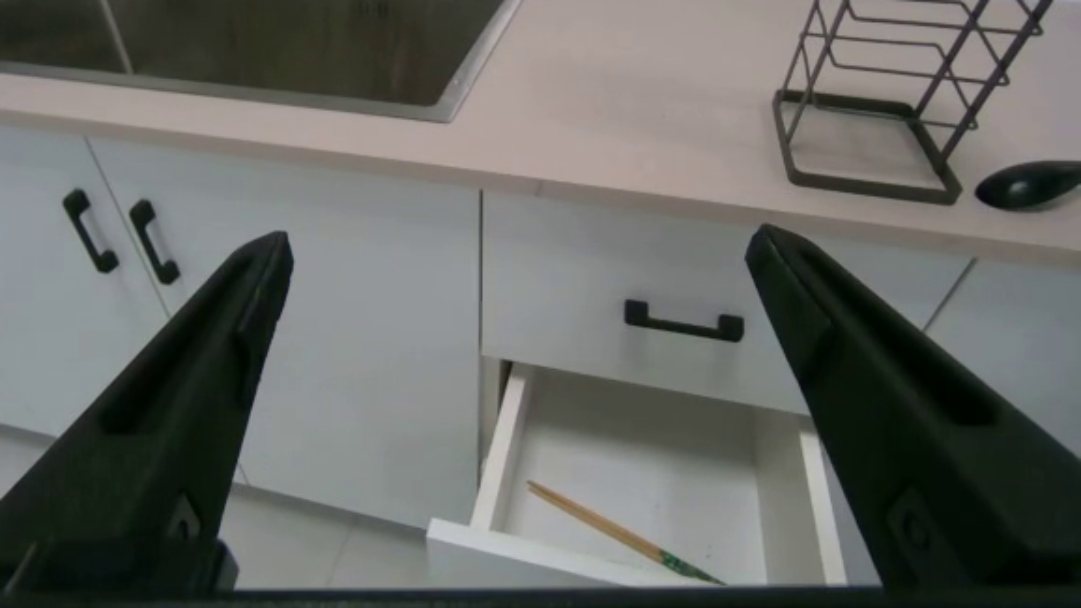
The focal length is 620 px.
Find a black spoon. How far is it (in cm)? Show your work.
Position in the image: (1029, 180)
Edges: (1025, 162), (1032, 209)
Apparent size = sqrt((1032 - 1025)^2 + (209 - 162)^2) = 48 px
Real size ≈ 3.5 cm
Depth = focal length * real size / apparent size = 620 * 3.5 / 48 = 45.2 cm
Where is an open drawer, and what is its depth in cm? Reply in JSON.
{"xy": [504, 448], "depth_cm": 62.1}
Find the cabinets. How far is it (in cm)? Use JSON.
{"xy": [315, 317], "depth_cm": 67.2}
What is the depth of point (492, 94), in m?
0.592
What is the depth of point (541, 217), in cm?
51.9
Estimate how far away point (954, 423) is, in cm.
8.3
